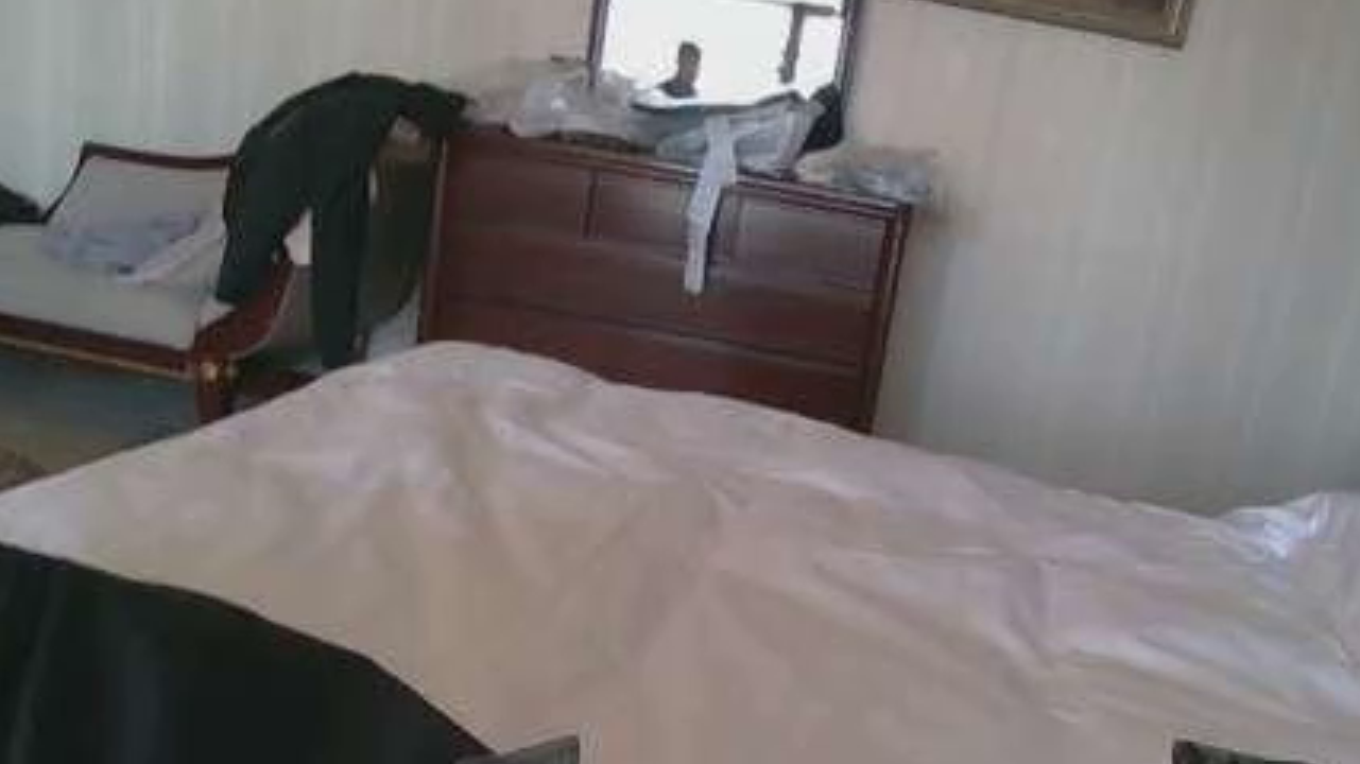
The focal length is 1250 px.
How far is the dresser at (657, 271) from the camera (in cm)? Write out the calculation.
Physical size: about 114.3 cm
Edges: (438, 226), (890, 319)
Size in pixels = sqrt((890 - 438)^2 + (319 - 226)^2) = 461 px
Depth = focal length * physical size / size in pixels = 1250 * 114.3 / 461 = 309.9 cm
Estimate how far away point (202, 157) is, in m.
3.535
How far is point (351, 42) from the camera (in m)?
3.490
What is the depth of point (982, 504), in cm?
139.6
